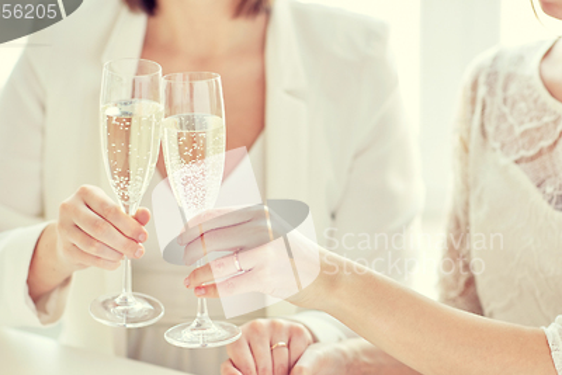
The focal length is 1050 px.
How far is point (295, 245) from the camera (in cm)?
87.7
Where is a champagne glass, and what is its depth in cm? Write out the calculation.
Location: (197, 179)
Edge pixels: (191, 75), (200, 347)
Size in the image = √((200 − 191)² + (347 − 75)²) = 272 px
Actual size ≈ 22.5 cm
Depth = focal length × actual size ÷ size in the image = 1050 × 22.5 ÷ 272 = 86.9 cm
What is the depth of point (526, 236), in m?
1.138
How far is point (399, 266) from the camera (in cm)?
128.3
